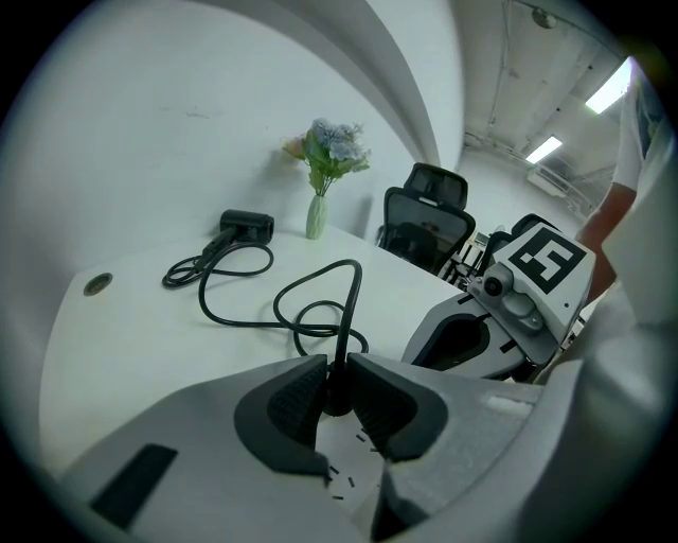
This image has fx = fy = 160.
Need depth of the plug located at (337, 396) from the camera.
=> Around 0.094 m.
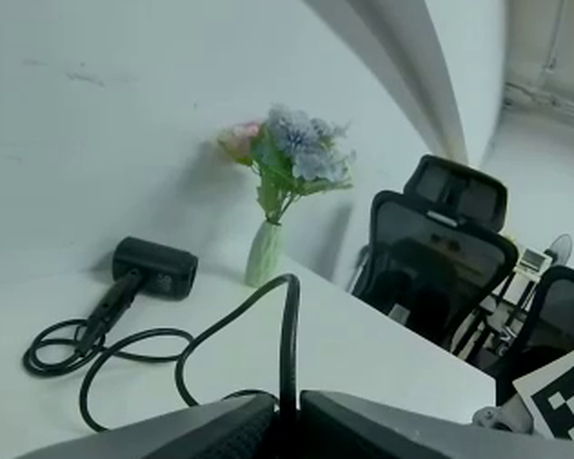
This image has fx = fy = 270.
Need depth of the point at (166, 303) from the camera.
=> Around 0.391 m.
